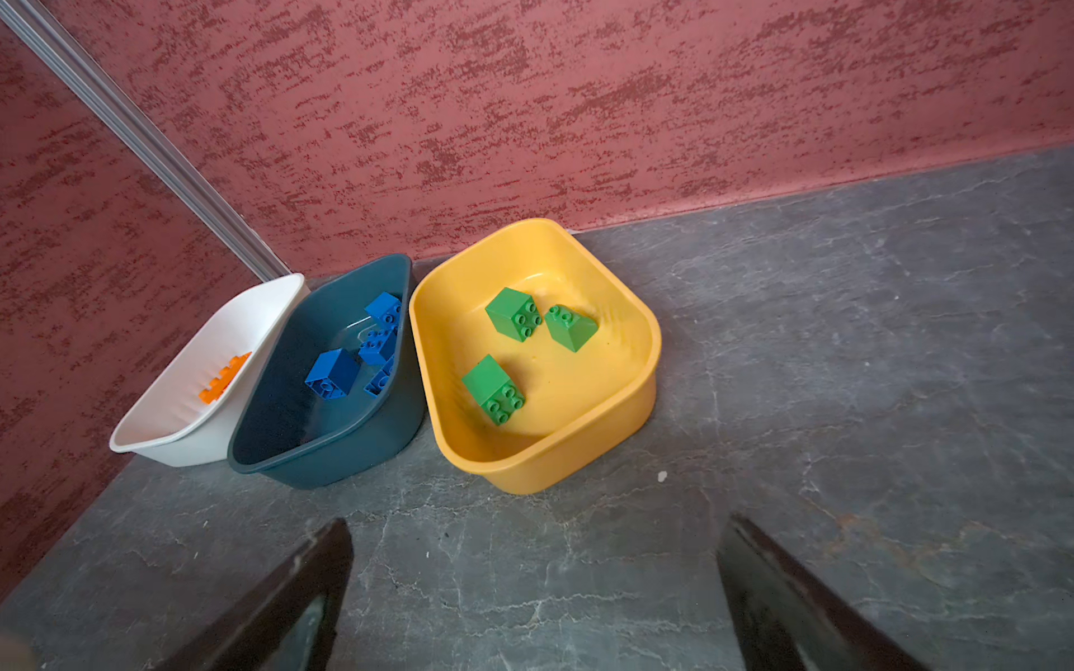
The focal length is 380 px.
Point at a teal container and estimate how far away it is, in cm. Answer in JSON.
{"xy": [281, 423], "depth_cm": 37.4}
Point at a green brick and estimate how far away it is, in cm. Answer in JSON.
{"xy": [490, 385], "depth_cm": 30.4}
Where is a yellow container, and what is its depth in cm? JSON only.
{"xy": [590, 392], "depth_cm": 30.3}
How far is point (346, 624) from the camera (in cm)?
25.6
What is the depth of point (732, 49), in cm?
33.1
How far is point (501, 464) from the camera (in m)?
0.216
